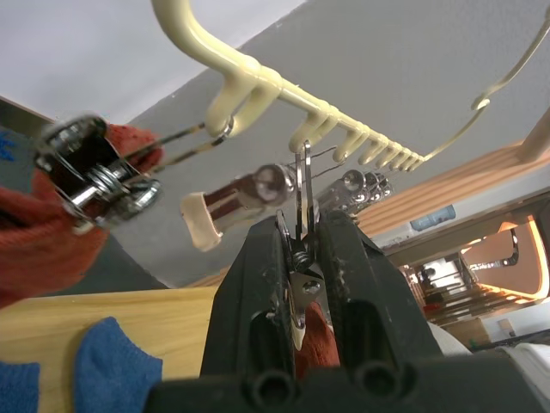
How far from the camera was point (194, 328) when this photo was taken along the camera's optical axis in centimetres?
37.2

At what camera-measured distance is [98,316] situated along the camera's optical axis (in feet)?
0.907

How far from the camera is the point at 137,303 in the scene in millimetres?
317

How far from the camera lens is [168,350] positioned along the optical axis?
12.91 inches

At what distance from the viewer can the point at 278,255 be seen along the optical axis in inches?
3.15

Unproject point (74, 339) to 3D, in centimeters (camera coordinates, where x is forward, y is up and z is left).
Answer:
(25.0, -10.2, 15.2)

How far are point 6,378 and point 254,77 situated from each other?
24.0 cm

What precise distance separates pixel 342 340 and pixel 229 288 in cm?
2.6

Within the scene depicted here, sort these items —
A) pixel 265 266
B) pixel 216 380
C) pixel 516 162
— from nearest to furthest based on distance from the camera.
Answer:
pixel 216 380 → pixel 265 266 → pixel 516 162

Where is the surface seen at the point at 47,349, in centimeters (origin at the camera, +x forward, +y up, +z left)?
(23.2, -10.2, 15.9)

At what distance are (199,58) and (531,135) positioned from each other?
0.438 m

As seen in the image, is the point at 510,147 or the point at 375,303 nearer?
the point at 375,303

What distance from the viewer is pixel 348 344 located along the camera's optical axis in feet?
0.217

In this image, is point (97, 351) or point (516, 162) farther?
point (516, 162)

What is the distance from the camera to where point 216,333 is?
6.4 centimetres

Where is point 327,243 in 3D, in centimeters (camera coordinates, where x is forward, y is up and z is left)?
(8.0, -0.9, -1.2)

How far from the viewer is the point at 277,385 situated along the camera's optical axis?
0.051 metres

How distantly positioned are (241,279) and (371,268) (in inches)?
1.11

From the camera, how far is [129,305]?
0.308 m

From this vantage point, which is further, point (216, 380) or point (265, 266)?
point (265, 266)

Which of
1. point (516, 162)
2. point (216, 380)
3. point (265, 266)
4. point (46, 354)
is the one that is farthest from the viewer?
point (516, 162)

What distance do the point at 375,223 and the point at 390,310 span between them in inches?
16.96

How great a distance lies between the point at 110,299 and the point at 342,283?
283mm
